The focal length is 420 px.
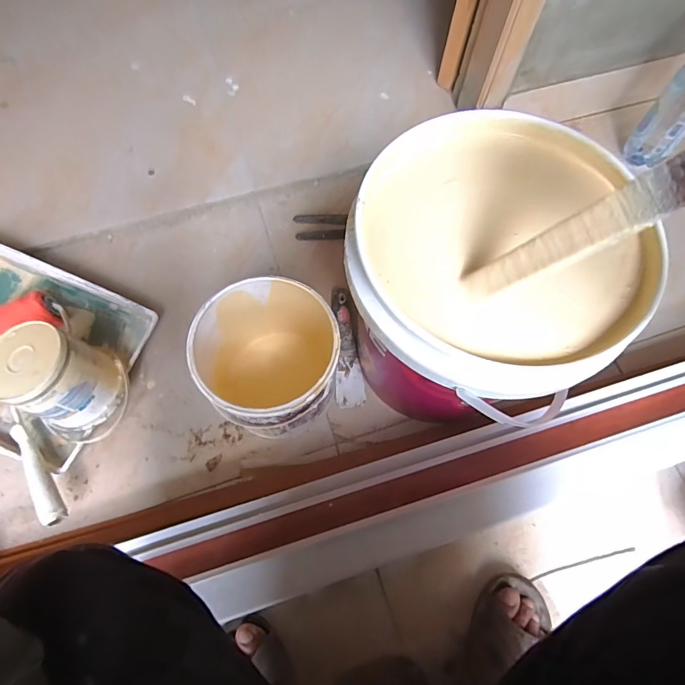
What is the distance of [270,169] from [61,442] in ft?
1.931

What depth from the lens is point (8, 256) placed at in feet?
2.212

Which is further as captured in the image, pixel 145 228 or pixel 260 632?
pixel 145 228

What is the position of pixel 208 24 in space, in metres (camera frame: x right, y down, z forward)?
(-0.304, -0.720, 0.971)

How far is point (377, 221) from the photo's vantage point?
411mm

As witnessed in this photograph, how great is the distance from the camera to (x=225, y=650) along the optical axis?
1.200 ft

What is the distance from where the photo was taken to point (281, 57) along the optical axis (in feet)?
2.990

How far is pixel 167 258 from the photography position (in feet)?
2.482

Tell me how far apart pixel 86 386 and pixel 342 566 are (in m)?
0.407

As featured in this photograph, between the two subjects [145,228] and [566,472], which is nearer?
[566,472]

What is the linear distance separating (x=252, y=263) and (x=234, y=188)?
0.165m

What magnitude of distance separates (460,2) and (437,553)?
927 mm

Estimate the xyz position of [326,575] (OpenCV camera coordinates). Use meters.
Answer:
(-0.021, 0.300, 0.529)

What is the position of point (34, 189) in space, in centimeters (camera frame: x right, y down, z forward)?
(-54.0, -26.8, 74.6)

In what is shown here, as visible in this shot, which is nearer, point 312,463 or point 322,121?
point 312,463

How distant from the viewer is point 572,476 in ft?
1.902

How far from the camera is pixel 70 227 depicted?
0.751 m

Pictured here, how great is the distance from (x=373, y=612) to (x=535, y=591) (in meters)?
0.221

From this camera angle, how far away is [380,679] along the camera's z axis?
528 mm

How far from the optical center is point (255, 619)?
0.532m

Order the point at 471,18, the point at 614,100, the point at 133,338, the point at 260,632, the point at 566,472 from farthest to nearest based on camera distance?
the point at 614,100 > the point at 471,18 > the point at 133,338 > the point at 566,472 > the point at 260,632

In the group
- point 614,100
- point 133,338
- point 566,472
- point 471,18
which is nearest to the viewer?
point 566,472

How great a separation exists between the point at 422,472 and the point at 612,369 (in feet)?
1.245
